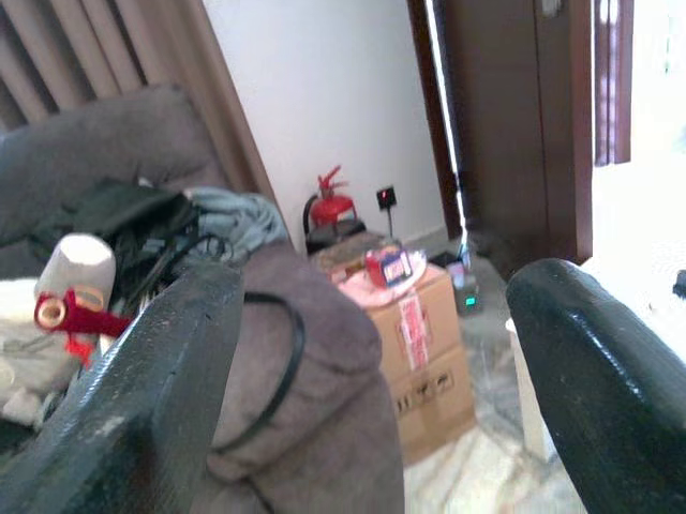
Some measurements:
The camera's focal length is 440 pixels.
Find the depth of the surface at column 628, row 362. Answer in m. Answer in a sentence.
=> The surface at column 628, row 362 is at a depth of 0.062 m.
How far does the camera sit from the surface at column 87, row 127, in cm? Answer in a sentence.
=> From the viewpoint of this photo, the surface at column 87, row 127 is 91.5 cm away.
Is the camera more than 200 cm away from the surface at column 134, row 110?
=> No.
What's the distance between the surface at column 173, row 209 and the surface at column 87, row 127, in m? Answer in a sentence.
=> The surface at column 87, row 127 lies at a distance from the surface at column 173, row 209 of about 0.315 m.
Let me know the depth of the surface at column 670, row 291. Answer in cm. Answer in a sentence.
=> Relative to the camera, the surface at column 670, row 291 sits at a depth of 77.4 cm.
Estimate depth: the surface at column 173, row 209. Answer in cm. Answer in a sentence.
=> From the lens, the surface at column 173, row 209 is about 80.4 cm away.
